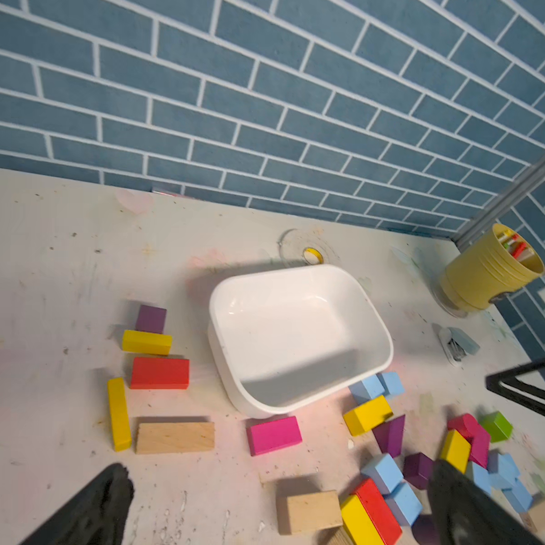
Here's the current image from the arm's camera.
**Quick one, camera's view: which side of the blue brick seen at (125,69) is farther from the gripper, left or right? Format: JSON**
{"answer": "left"}

**If a laser pointer held at the pink brick seen at (273,436) put its dot on the blue brick seen at (125,69), in which direction across the image was it shining, left or right? Format: JSON**
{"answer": "left"}

